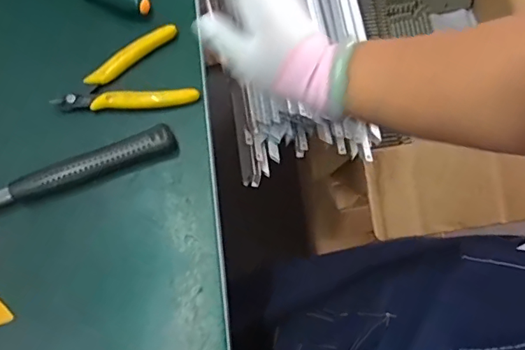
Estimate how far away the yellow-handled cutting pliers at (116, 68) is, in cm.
42.7
